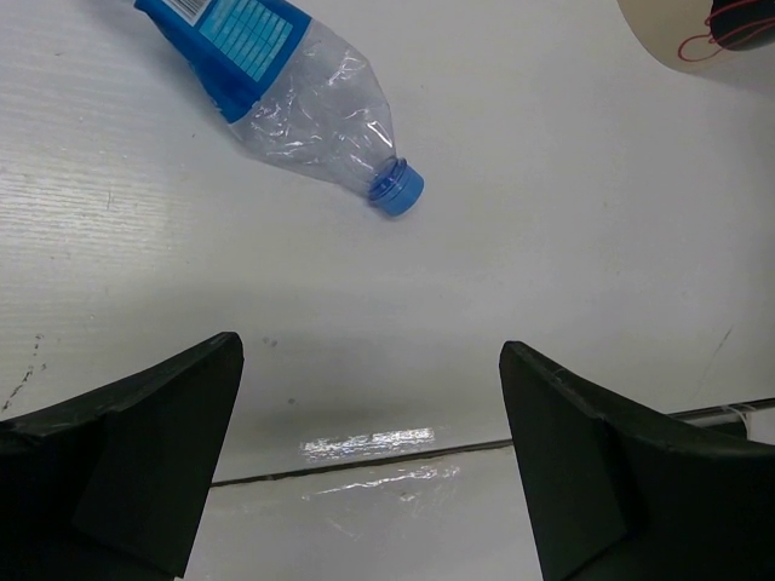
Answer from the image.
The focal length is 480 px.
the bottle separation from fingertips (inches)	6.3
